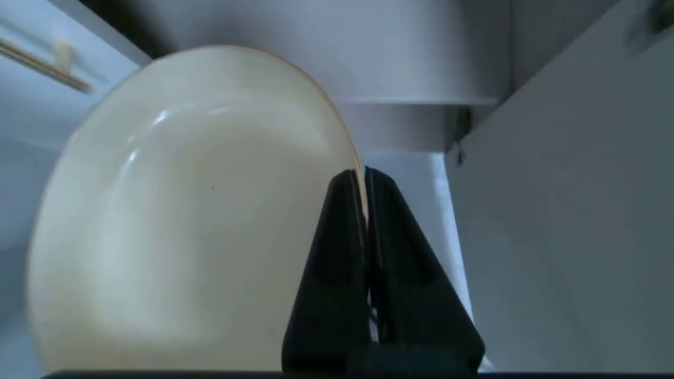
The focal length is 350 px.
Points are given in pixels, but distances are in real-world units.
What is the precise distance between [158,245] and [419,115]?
1.764 ft

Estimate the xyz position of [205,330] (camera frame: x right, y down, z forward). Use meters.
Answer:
(-0.060, 0.066, 0.159)

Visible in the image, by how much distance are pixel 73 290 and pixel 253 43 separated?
1.097ft

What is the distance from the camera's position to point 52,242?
0.520 feet

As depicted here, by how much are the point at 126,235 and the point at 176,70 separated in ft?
0.285

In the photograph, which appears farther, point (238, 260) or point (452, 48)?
point (452, 48)

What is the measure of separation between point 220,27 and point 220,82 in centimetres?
30.3

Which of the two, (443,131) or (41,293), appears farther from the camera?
(443,131)

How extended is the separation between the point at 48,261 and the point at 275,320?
106mm

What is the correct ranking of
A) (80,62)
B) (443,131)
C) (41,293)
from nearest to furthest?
(41,293), (80,62), (443,131)

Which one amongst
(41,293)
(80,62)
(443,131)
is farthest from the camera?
(443,131)

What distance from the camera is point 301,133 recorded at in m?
0.157

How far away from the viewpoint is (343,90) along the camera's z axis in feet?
1.281

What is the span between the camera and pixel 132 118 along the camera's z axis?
17.2 cm

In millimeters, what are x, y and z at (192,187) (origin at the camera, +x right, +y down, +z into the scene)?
(-73, 0, 175)

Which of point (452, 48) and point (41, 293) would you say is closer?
point (41, 293)

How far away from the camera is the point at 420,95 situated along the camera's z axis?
15.05 inches

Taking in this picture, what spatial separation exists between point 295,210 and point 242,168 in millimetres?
34

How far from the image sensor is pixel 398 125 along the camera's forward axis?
632 mm

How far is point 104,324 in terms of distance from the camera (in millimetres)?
155

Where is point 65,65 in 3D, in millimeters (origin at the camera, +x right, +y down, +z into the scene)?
(-239, -108, 303)

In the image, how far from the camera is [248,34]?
1.350 feet

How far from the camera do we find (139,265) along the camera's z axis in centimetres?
17.1
